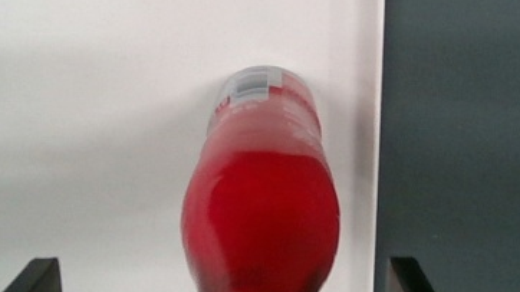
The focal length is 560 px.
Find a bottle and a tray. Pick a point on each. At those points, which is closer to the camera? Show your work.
Bottle: at (262, 210), depth ≈ 14.8 cm
Tray: at (6, 71), depth ≈ 28.2 cm
Comparison: 14.8 < 28.2
Answer: bottle
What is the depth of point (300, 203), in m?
0.153
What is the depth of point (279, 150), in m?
0.168
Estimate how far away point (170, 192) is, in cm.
29.8
